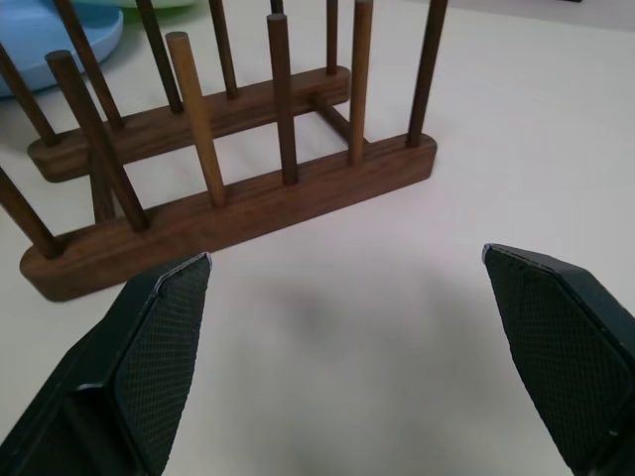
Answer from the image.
[request] Work out how far the rack located at (249, 198) is from the camera's viewpoint. Report lengths in millimeters. Number only.
[reply] 192
[request] Tell me which of the point at (131, 125) and the point at (334, 348) is more distant from the lens.
[reply] point at (131, 125)
[request] How far away does the point at (336, 233) sit from the point where this was shot? Report lengths in millimeters. Number only.
[reply] 210
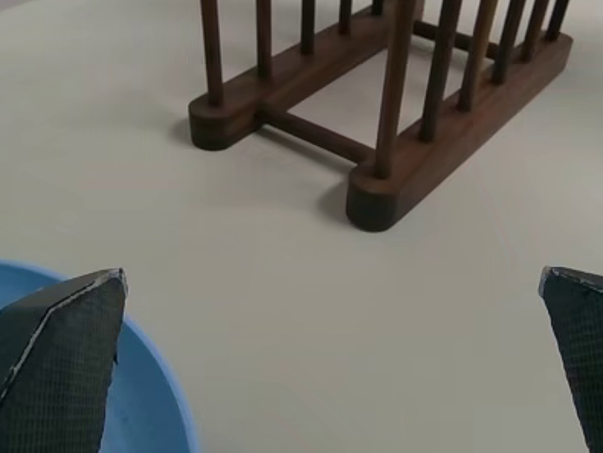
[request] Work out how far the point at (545, 67) is from the camera's viewpoint. Report lengths in millimeters. Number only.
[reply] 344
[request] Tell me which of the point at (438, 231) and the point at (235, 99) is more distant from the lens.
[reply] point at (235, 99)
[request] How far away does the point at (98, 348) sit from the point where this was shot? Report lengths in millimeters. Number only.
[reply] 88
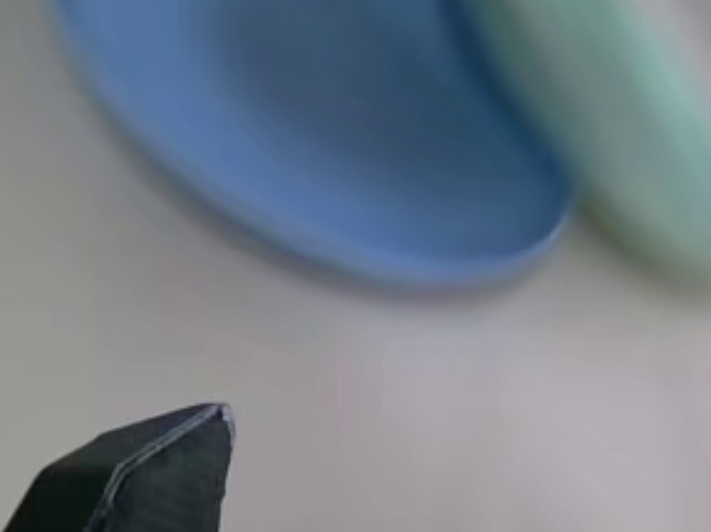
[request] Work out how far the point at (610, 25) is from the camera's viewpoint. Report lengths in millimeters. Number only.
[reply] 478
[request] Tell me which of the point at (256, 211) and the point at (199, 3) is more distant from the lens.
[reply] point at (199, 3)
[request] How far away does the point at (60, 498) sit from the point where this was shot? Report lengths in millimeters. Number only.
[reply] 73
